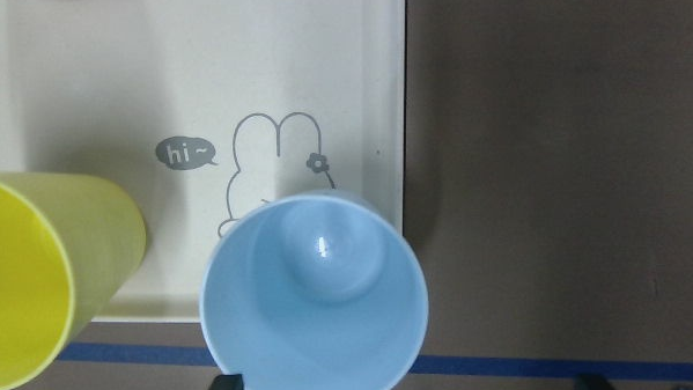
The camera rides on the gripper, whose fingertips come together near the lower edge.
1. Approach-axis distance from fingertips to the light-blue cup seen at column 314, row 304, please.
86 millimetres
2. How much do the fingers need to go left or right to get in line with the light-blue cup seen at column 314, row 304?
39 millimetres to the left
